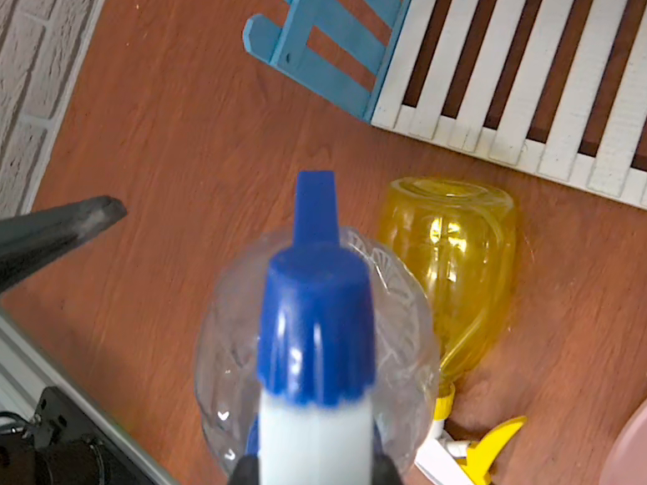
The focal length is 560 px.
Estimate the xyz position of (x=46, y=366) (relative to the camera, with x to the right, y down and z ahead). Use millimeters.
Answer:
(-300, 121, 626)

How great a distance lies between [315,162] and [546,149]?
0.627 feet

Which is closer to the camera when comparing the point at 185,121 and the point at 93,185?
the point at 185,121

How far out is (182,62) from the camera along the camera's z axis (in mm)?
572

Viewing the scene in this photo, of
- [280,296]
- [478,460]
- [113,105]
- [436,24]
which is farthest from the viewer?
[113,105]

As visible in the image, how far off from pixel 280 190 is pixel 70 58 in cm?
41.0

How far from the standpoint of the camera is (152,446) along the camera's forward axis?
0.546 m

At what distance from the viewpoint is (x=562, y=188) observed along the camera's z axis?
1.245ft

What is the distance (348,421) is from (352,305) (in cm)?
1.4

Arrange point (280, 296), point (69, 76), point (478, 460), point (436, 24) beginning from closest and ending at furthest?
point (280, 296)
point (478, 460)
point (436, 24)
point (69, 76)

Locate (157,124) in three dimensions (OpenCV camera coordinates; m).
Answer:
(-0.175, -0.118, 0.581)

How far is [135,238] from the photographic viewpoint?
1.909 ft

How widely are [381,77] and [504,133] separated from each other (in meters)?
0.104

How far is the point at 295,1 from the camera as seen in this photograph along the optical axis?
1.025 feet

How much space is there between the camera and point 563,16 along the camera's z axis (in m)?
0.366

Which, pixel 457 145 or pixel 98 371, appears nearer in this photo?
pixel 457 145

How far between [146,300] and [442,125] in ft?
1.097

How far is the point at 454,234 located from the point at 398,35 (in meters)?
0.174

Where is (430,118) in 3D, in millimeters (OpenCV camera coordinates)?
(79, -87, 411)

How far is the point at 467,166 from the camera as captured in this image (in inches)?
16.29

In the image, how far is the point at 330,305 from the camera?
6.7cm

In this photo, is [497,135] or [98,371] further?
[98,371]

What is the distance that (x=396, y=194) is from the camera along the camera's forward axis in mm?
350
